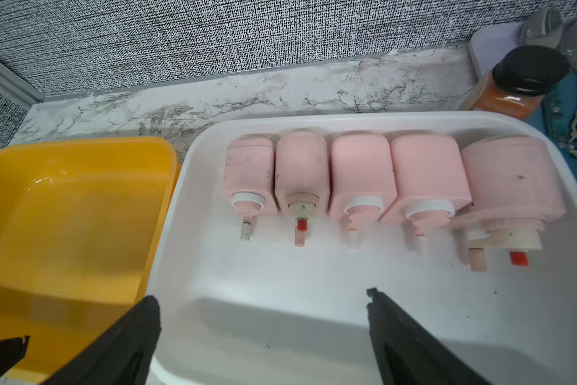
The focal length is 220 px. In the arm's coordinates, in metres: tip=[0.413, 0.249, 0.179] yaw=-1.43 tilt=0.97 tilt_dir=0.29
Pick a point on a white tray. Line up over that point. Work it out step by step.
White tray: pixel (296, 283)
Where the gripper would land: (293, 310)
Error right in the picture ~ 0.004 m
Error up in the picture ~ 0.025 m
Picture right, in the arm's axes = (cos(yaw), sin(yaw)) = (cos(-1.43), sin(-1.43)) = (0.140, -0.990)
Picture up, in the arm's axes = (-sin(yaw), cos(yaw)) = (0.990, 0.140)
Move = error right * picture right + error up * picture up = 0.004 * (0.140, -0.990) + 0.025 * (0.990, 0.140) = (0.025, 0.000) m
New position = tip + move = (0.413, 0.249) + (0.025, 0.000) = (0.438, 0.249) m
Distance to move = sqrt(0.025**2 + 0.000**2) = 0.025 m
Already lined up (within 0.02 m)? 0.025 >= 0.02, so no
